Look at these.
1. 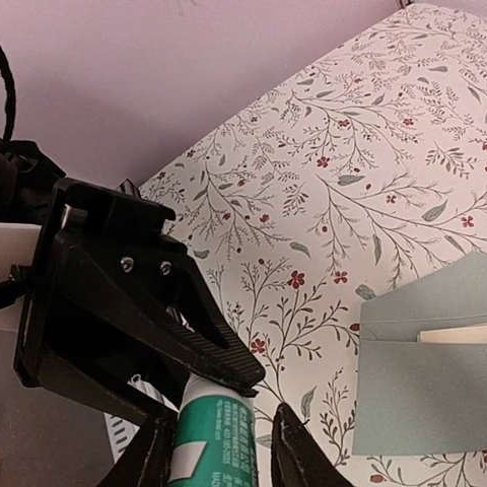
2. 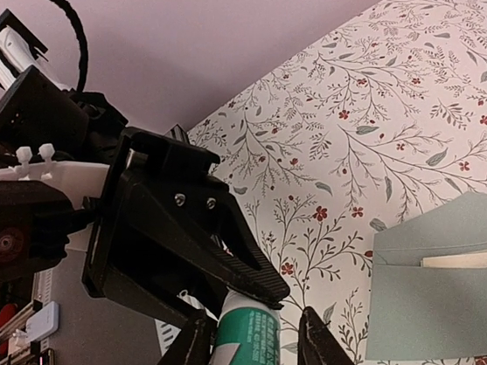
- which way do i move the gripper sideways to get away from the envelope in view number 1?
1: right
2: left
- 2
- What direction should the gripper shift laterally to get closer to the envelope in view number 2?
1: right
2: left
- 1
